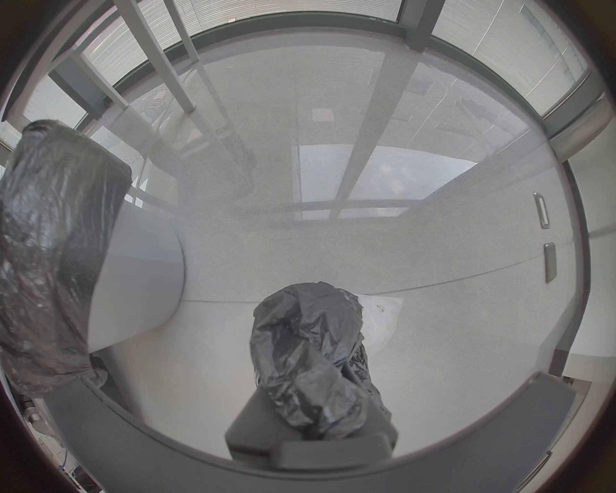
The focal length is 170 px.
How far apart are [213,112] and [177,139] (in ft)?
0.296

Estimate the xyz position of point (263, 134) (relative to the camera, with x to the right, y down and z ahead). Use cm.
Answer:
(-7.6, -19.5, 24.5)

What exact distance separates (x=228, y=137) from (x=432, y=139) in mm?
404

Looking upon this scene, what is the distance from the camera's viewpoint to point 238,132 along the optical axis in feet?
0.785

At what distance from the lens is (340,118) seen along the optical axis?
10.30 inches

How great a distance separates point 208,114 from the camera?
0.768 ft

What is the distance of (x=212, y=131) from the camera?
0.775ft

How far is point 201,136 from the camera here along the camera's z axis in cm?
23.7

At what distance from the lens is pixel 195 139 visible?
0.784ft

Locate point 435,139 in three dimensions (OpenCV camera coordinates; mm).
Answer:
(273, -230, 257)

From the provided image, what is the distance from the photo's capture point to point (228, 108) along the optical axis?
23.8 cm

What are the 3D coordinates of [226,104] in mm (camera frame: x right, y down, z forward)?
(-158, -278, 239)

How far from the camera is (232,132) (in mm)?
239

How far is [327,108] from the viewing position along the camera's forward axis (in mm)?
257
